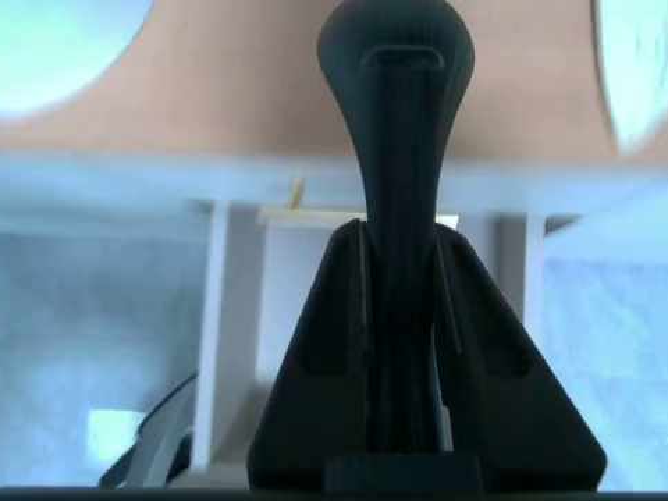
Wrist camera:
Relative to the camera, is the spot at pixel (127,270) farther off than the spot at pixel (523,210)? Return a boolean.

True

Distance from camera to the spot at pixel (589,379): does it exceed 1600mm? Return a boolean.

False

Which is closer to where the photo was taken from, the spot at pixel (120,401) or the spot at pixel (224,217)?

The spot at pixel (224,217)

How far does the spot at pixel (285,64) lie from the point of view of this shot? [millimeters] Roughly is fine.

247mm

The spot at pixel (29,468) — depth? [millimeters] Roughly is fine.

1132mm

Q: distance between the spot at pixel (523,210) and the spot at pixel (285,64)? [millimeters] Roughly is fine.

303mm

